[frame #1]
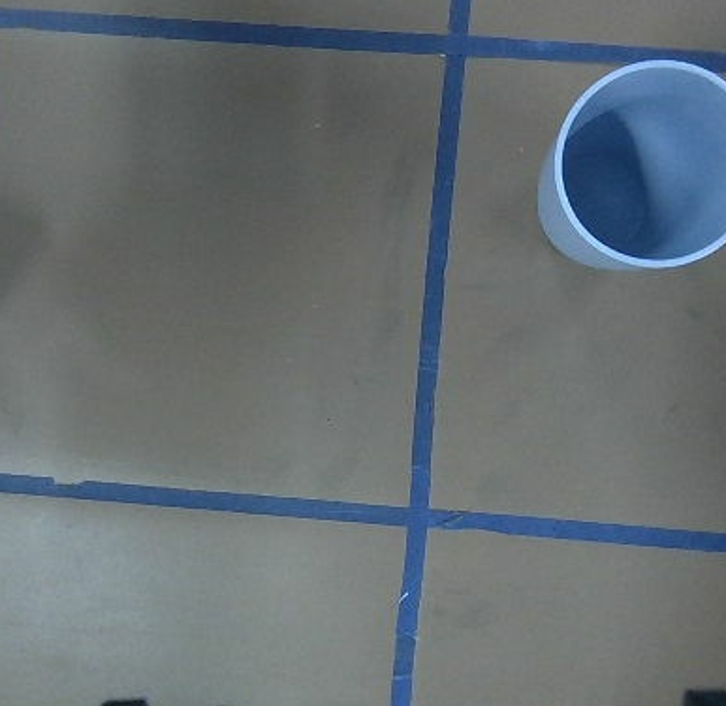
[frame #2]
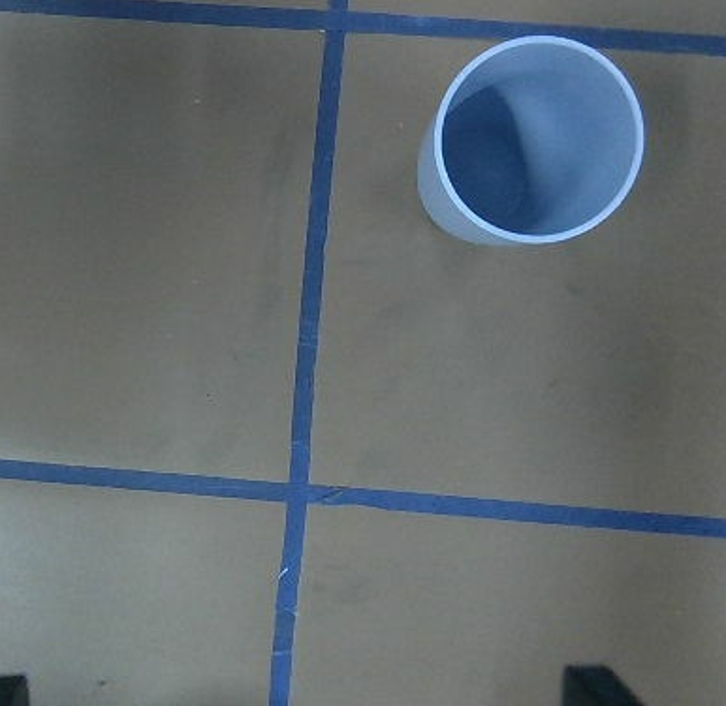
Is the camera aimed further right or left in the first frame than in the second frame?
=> left
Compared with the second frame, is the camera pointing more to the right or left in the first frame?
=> left
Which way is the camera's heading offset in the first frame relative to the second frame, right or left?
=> left
